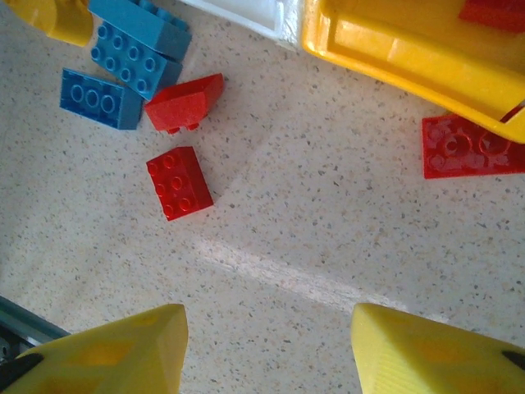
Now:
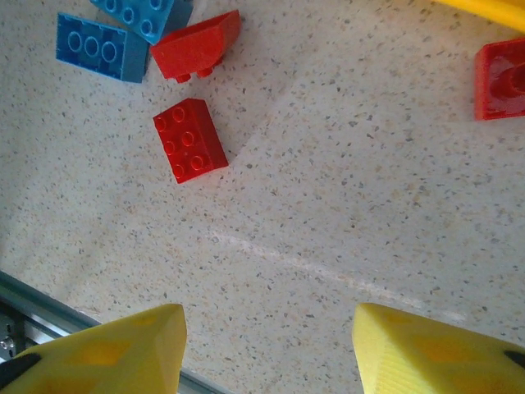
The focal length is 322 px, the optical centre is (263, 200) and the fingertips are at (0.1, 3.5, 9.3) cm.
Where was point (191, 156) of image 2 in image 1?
[180, 198]
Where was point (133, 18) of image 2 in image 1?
[129, 77]
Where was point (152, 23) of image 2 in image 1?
[147, 82]
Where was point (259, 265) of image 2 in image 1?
[241, 294]
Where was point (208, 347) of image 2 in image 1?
[195, 369]
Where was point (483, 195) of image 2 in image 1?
[432, 238]
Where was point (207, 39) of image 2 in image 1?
[195, 101]
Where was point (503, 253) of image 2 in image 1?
[450, 288]
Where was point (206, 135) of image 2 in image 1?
[193, 179]
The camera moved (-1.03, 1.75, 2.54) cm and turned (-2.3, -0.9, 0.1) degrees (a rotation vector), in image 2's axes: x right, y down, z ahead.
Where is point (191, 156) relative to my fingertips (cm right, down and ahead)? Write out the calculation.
Same point in image 1: (180, 198)
Lens distortion: small
With the camera's turn undone = (180, 198) rotated by (2.3, 0.9, -0.1) degrees = (185, 185)
Parallax in y = 185 - 156 = 29 px
Pixels from centre = 185 - 200 = -15 px
Depth = (focal length × move down - pixels from centre × move ahead) / parallax = (322 × 1.75 - (-15) × 2.54) / 29 = (563.5 - (-38.1)) / 29 = 601.6 / 29 = 20.7 cm
Right of the camera = (x - centre x) × depth / focal length = (191 - 263) × 20.7 / 322 = -4.6 cm
Down from the camera = (y - centre y) × depth / focal length = (156 - 200) × 20.7 / 322 = -2.8 cm
Offset = (right, down, depth) - fingertips = (-4.6, -2.8, 20.7) - (0.1, 3.5, 9.3) = (-4.7, -6.3, 11.4) cm
Between the fingers? no
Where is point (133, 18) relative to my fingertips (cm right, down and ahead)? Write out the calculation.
Same point in image 1: (129, 77)
Lens distortion: small
With the camera's turn undone = (129, 77) rotated by (2.3, 0.9, -0.1) degrees = (133, 63)
Parallax in y = 63 - 18 = 45 px
Pixels from centre = 63 - 200 = -137 px
Depth = (focal length × move down - pixels from centre × move ahead) / parallax = (322 × 1.75 - (-137) × 2.54) / 45 = (563.5 - (-347.98)) / 45 = 911.48 / 45 = 20.3 cm
Right of the camera ≈ -8.3 cm
Down from the camera ≈ -11.6 cm
Offset = (right, down, depth) - fingertips = (-8.3, -11.6, 20.3) - (0.1, 3.5, 9.3) = (-8.4, -15.1, 11.0) cm
Between the fingers? no
